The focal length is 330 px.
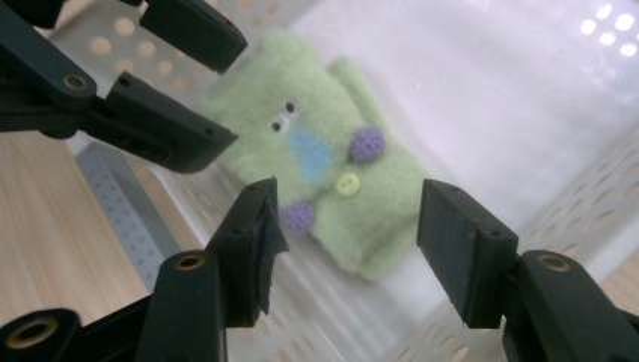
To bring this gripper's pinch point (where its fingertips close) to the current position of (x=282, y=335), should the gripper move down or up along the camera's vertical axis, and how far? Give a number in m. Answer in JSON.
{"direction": "down", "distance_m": 0.057}

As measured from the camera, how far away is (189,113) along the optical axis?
0.106m

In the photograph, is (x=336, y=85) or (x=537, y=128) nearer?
(x=336, y=85)

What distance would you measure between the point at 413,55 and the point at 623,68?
4.47 inches

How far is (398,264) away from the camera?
0.171m

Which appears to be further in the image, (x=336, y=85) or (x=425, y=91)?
(x=425, y=91)

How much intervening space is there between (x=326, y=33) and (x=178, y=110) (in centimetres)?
15.3

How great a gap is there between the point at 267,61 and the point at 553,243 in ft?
0.449

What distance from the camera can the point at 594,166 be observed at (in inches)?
6.42

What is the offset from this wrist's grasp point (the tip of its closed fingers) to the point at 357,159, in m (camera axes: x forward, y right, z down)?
(0.035, 0.009, -0.016)

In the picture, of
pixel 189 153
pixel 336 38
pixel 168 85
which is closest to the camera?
pixel 189 153

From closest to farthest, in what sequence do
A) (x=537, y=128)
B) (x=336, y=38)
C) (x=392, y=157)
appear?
(x=392, y=157) < (x=537, y=128) < (x=336, y=38)

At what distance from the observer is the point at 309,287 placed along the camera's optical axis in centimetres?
17.6

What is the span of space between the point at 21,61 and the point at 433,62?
0.195m

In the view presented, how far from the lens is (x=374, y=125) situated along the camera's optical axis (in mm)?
148

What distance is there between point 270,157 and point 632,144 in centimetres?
16.3

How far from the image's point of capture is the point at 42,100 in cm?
8.3

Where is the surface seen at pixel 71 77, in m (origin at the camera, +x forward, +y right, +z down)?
(0.086, -0.065, -0.027)

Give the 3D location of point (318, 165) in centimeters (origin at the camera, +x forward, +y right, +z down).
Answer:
(14.6, 0.0, -0.7)

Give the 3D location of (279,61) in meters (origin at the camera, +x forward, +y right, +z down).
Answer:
(0.152, -0.018, -0.055)

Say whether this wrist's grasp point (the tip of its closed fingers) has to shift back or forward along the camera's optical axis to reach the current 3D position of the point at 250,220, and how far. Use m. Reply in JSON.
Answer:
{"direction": "back", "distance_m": 0.039}

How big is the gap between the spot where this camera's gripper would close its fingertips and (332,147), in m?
0.040

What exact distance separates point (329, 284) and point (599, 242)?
11.8cm

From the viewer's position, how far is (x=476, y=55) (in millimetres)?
200

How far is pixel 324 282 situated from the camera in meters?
0.175

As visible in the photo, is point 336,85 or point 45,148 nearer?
point 336,85

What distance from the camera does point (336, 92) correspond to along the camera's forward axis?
0.149m
